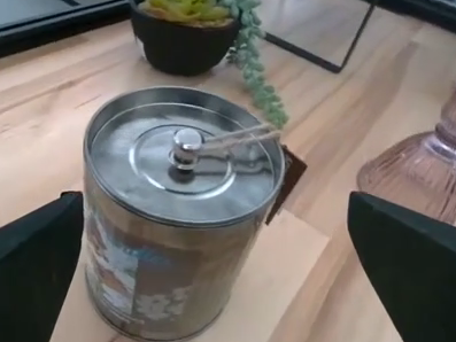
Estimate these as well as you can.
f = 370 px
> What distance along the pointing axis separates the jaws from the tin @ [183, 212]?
1.3 cm in the pointing direction.
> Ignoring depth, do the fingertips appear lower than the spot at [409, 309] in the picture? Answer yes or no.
No.
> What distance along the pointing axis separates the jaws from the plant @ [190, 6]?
21.7 cm in the pointing direction.
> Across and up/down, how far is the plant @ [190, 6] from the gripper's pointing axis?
Shift 0.8 cm left and 6.0 cm up.
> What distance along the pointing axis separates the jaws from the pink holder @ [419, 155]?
13.1 cm in the pointing direction.
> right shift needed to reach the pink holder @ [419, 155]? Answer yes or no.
yes
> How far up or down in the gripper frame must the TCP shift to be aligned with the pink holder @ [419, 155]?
Go 3.3 cm down.
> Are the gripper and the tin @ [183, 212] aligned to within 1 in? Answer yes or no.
yes
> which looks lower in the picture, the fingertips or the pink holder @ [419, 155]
The fingertips are lower in the picture.
